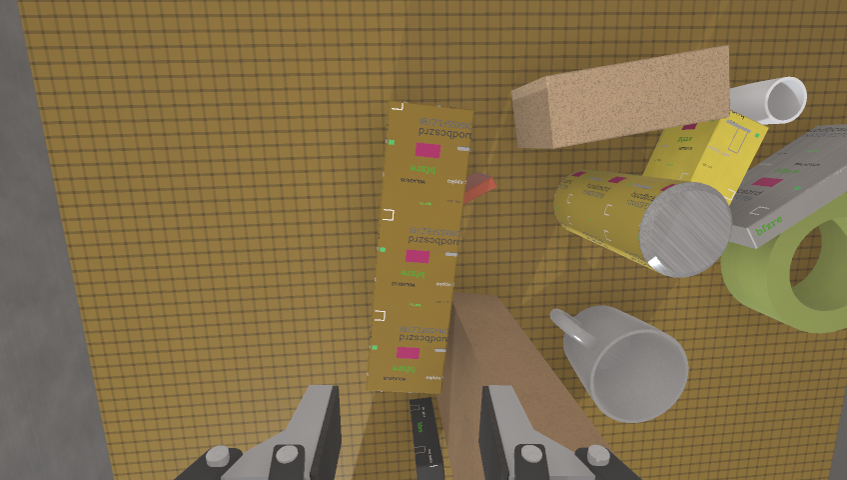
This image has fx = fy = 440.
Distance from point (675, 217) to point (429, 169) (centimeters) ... 13.4
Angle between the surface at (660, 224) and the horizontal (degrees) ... 0
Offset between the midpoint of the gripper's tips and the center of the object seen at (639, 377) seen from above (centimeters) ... 20.3
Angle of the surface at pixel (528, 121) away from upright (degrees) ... 0
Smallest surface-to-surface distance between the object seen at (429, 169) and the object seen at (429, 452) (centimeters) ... 6.6
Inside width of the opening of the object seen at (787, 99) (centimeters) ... 2.7
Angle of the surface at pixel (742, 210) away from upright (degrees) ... 0
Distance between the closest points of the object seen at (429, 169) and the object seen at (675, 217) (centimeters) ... 9.3
